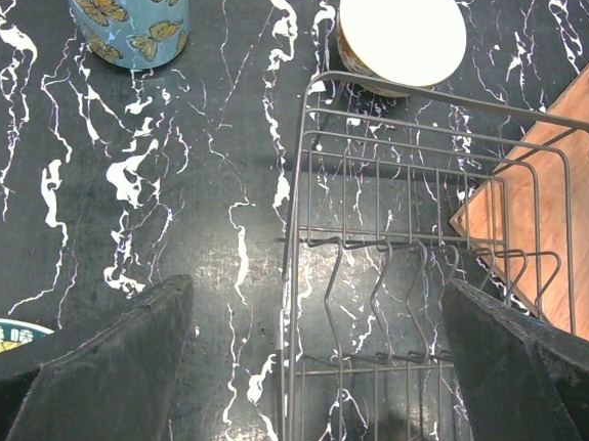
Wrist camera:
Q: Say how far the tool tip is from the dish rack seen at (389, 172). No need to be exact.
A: 28 centimeters
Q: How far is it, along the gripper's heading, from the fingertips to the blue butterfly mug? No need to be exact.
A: 22 centimeters
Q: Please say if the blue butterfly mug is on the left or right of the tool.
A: left
